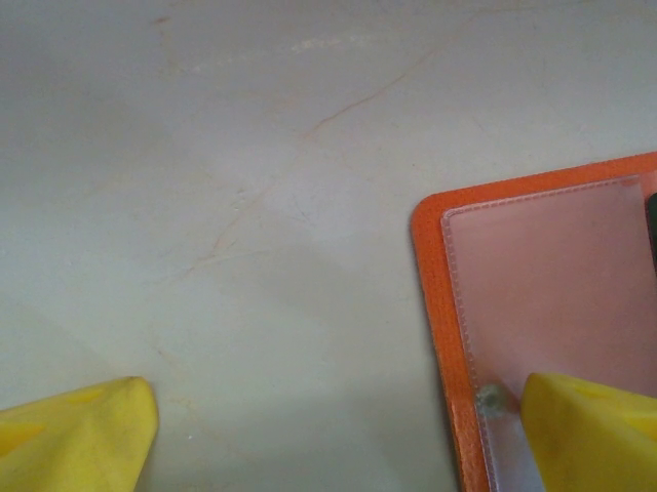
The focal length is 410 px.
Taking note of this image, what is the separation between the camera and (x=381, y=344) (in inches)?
3.83

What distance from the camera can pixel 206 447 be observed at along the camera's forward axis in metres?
0.094

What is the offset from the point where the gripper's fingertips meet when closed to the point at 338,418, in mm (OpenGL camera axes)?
(1, -7, -3)

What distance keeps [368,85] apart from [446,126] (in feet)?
0.071

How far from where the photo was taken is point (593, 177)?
0.101 m

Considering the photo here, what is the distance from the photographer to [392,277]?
9.8 cm

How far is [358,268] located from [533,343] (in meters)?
0.047

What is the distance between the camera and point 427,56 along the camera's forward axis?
0.100m

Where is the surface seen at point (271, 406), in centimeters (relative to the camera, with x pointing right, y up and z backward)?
(-1.4, -3.8, -9.5)

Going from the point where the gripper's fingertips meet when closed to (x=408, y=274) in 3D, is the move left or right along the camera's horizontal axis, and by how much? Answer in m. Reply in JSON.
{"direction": "right", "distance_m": 0.018}

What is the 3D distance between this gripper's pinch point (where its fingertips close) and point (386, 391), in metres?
0.013

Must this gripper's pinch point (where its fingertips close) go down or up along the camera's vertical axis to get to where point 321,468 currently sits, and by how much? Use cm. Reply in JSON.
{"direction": "down", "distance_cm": 1.9}

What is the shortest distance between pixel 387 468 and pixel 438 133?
0.083 metres

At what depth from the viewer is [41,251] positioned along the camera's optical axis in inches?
3.63

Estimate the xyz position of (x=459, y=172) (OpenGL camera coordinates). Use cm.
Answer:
(3.2, 1.8, -9.9)

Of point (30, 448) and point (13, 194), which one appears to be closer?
point (30, 448)

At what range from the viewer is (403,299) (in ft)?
0.321

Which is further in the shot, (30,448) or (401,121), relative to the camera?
(401,121)

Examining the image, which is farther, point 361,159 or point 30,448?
point 361,159

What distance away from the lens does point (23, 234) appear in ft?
0.302

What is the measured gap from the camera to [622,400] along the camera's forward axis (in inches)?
2.92

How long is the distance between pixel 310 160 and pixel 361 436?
6.7 cm

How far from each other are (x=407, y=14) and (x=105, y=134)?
79 mm

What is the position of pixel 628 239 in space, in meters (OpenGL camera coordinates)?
(0.076, 0.002, -0.101)
